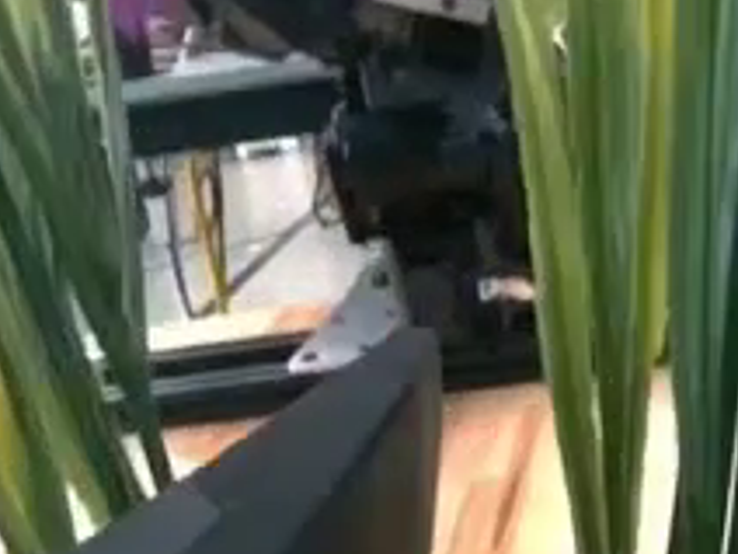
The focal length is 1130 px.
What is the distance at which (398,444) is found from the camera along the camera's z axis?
0.09 m

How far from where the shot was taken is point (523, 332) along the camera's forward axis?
1.902 feet

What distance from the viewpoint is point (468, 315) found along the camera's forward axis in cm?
57.0

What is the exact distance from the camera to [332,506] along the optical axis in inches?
2.95

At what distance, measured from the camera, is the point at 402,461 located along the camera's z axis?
92 millimetres

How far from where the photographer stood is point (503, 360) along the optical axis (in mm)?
580

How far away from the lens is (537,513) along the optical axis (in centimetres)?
48.0
